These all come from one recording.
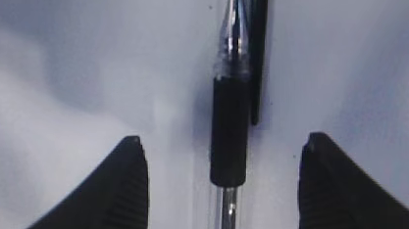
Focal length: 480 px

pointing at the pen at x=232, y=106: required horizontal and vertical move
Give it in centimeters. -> 0.3 to the right / 0.6 up
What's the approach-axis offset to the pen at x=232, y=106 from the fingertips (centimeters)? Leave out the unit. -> 1.1
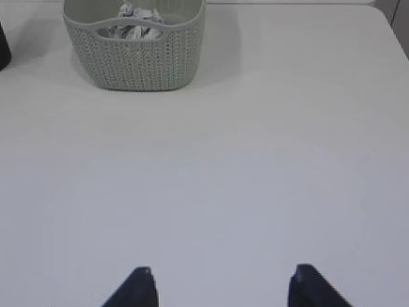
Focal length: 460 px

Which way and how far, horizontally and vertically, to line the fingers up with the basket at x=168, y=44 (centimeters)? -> 4.6 to the left / 0.4 up
